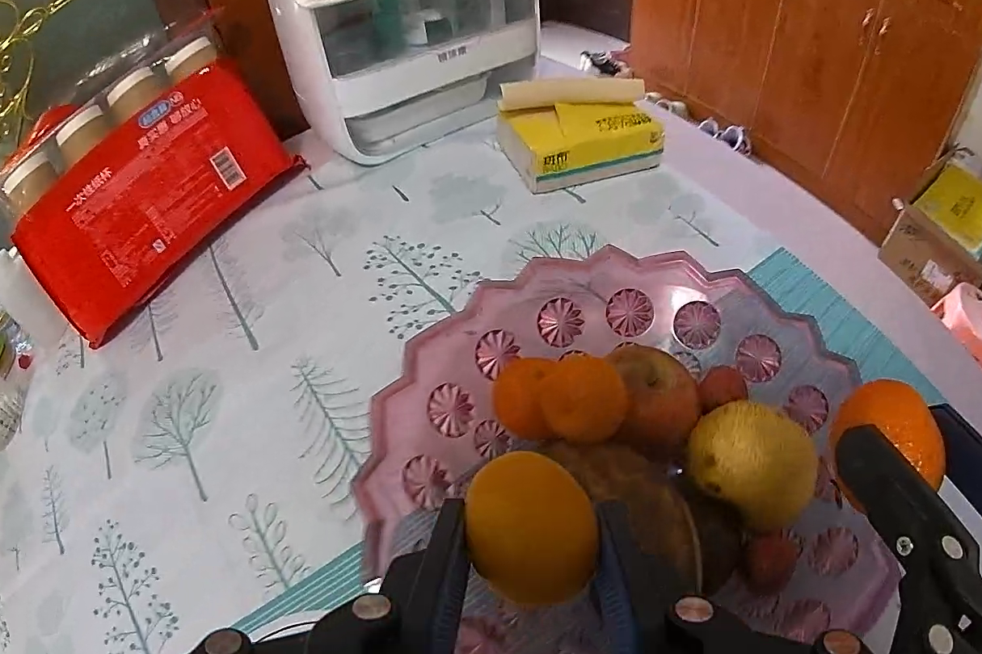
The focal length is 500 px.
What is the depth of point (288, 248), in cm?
40.9
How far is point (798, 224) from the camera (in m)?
0.41
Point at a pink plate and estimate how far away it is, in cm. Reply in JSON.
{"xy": [632, 312], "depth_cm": 29.8}
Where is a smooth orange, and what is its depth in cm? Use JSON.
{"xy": [533, 530], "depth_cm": 9.9}
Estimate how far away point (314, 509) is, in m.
0.28
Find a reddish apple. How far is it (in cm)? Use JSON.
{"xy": [660, 392], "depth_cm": 24.8}
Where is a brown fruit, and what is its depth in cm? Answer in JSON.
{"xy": [648, 497], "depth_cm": 19.8}
